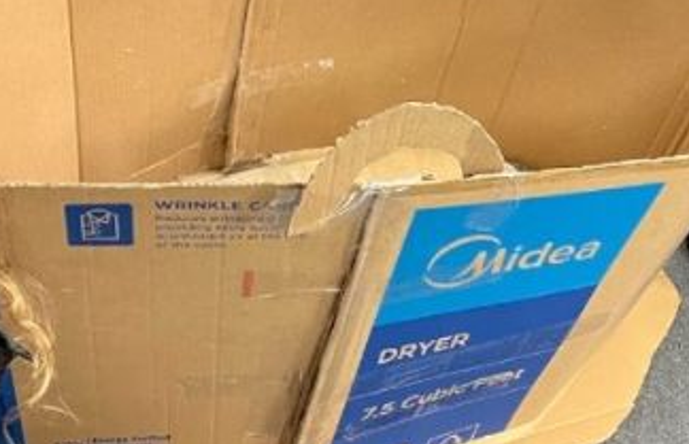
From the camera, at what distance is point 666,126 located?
1284mm

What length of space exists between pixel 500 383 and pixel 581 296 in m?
0.18

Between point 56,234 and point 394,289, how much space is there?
270mm

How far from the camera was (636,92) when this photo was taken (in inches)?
50.1

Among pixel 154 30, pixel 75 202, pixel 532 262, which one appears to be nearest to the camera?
pixel 75 202

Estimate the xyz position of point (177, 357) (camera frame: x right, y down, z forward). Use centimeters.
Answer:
(-14, 11, 93)

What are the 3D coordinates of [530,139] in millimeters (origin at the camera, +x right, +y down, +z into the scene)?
(228, -102, 1378)

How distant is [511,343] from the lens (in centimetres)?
106

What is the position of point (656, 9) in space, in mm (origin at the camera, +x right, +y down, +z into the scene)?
(328, -224, 1182)

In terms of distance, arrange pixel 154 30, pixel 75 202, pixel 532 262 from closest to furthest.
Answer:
pixel 75 202
pixel 532 262
pixel 154 30

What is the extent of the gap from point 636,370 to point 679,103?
1.17 ft

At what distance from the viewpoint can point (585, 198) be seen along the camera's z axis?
843 mm

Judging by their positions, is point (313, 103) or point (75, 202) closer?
point (75, 202)

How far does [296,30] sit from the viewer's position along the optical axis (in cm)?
122

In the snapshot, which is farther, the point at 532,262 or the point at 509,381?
the point at 509,381

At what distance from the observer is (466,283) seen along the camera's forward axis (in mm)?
920

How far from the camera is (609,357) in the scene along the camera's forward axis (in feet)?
4.64

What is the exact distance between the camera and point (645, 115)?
1.29 m

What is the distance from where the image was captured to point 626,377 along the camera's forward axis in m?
1.40

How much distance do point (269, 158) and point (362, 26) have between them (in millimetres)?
211

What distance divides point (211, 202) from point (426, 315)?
0.27 metres

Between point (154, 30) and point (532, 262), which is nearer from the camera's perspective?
point (532, 262)

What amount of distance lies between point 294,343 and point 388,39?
45cm
